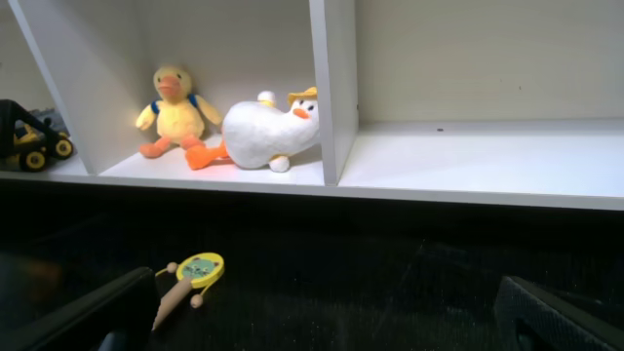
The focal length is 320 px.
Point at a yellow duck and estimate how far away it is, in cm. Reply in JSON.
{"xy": [180, 126], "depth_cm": 44.9}
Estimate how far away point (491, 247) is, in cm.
34.7
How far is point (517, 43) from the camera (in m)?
0.40
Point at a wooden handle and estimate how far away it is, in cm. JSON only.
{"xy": [182, 288], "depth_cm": 31.5}
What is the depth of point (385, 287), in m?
0.31
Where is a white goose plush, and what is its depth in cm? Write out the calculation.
Position in the image: (269, 135)
Endpoints: (249, 102), (255, 168)
Span in pixels = sqrt((255 - 249)**2 + (168 - 102)**2) = 66 px
True span ~ 7.5 cm
Distance = focal length * true span / span in pixels = 320 * 7.5 / 66 = 36.4 cm
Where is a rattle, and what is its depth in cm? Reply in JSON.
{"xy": [198, 271], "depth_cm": 33.7}
